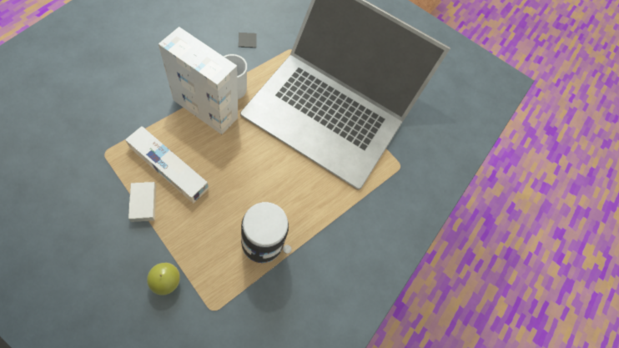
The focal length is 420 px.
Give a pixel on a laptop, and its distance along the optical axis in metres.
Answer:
[345,83], 1.076 metres

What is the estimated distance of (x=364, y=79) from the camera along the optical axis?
41.37 inches

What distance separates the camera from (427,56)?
0.963 metres

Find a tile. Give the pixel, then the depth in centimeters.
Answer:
[247,40], 111.1 centimeters

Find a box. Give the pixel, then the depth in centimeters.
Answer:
(168, 164), 89.8 centimeters

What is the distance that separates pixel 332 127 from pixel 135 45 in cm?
54.9

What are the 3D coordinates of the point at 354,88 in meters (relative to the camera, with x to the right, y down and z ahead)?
(0.117, -0.221, 1.071)

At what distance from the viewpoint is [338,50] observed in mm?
1041

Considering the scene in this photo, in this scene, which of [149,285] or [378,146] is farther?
[378,146]

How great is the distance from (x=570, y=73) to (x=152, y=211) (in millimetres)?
2179

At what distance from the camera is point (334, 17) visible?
100.4 centimetres

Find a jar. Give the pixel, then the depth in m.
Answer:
(264, 232), 0.763 m

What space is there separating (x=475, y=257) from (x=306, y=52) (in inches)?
43.10

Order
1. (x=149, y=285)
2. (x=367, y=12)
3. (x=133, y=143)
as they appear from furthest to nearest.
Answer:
(x=367, y=12) → (x=133, y=143) → (x=149, y=285)

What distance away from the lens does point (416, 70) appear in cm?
98.8

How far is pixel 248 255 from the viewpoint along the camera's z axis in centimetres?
86.0

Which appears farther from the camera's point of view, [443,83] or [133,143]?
[443,83]

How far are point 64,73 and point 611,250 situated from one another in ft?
6.829

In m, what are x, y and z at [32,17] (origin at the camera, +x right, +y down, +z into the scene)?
(-1.236, -0.695, 1.820)

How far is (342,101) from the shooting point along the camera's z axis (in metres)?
1.062

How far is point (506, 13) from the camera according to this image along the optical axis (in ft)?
7.425
